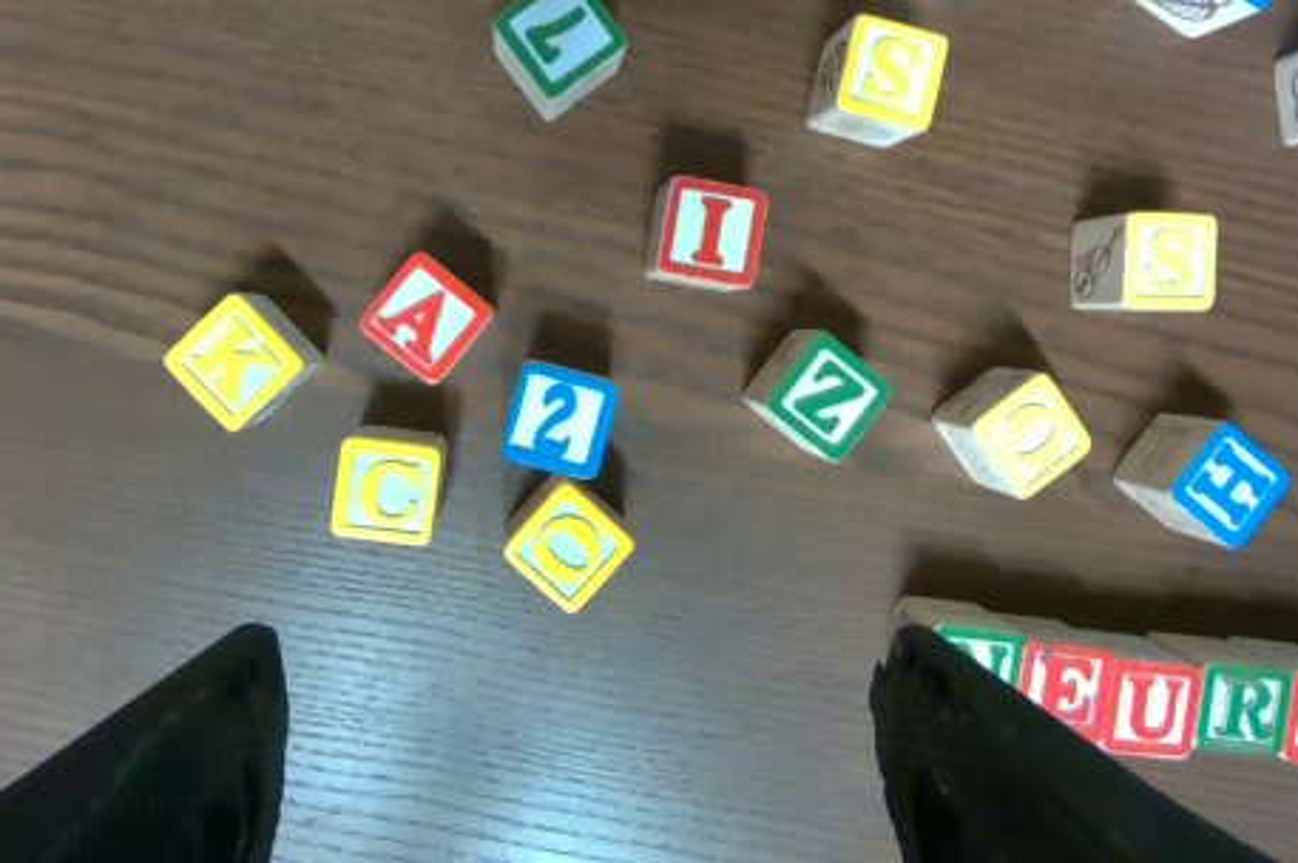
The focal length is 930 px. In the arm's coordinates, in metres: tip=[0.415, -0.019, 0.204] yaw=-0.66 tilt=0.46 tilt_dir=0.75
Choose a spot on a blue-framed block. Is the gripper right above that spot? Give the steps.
Blue-framed block: pixel (546, 455)
Where the gripper would land: (521, 464)
Gap right in the image ≈ 0.007 m
Gap up in the image ≈ 0.003 m
Image right, in the arm's axes = (cos(yaw), sin(yaw)) = (cos(-0.66), sin(-0.66)) = (0.790, -0.613)
Image up, in the arm's axes = (-sin(yaw), cos(yaw)) = (0.613, 0.790)
Move = gap right · image right + gap up · image up = 0.007 · (0.790, -0.613) + 0.003 · (0.613, 0.790) = (0.007, -0.002) m
New position = tip + move = (0.415, -0.019) + (0.007, -0.002) = (0.422, -0.021) m
Length of the move = √(0.007² + (-0.002)²) = 0.007 m
Lined up (within 0.02 m)? 0.007 < 0.02, so yes
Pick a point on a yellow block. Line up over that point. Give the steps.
Yellow block: pixel (572, 546)
Where the gripper would land: (521, 464)
Gap right in the image ≈ 0.015 m
Gap up in the image ≈ -0.025 m
Image right, in the arm's axes = (cos(yaw), sin(yaw)) = (cos(-0.66), sin(-0.66)) = (0.790, -0.613)
Image up, in the arm's axes = (-sin(yaw), cos(yaw)) = (0.613, 0.790)
Move = gap right · image right + gap up · image up = 0.015 · (0.790, -0.613) + (-0.025) · (0.613, 0.790) = (-0.003, -0.029) m
New position = tip + move = (0.415, -0.019) + (-0.003, -0.029) = (0.412, -0.048) m
Length of the move = √((-0.003)² + (-0.029)²) = 0.029 m
Lined up before moving (within 0.02 m)? 0.029 ≥ 0.02, so no
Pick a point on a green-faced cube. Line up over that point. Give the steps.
Green-faced cube: pixel (558, 38)
Where the gripper would land: (521, 464)
Gap right in the image ≈ 0.008 m
Gap up in the image ≈ 0.127 m
Image right, in the arm's axes = (cos(yaw), sin(yaw)) = (cos(-0.66), sin(-0.66)) = (0.790, -0.613)
Image up, in the arm's axes = (-sin(yaw), cos(yaw)) = (0.613, 0.790)
Move = gap right · image right + gap up · image up = 0.008 · (0.790, -0.613) + 0.127 · (0.613, 0.790) = (0.084, 0.095) m
New position = tip + move = (0.415, -0.019) + (0.084, 0.095) = (0.499, 0.076) m
Length of the move = √(0.084² + 0.095²) = 0.127 m
Lined up before moving (within 0.02 m)? 0.127 ≥ 0.02, so no
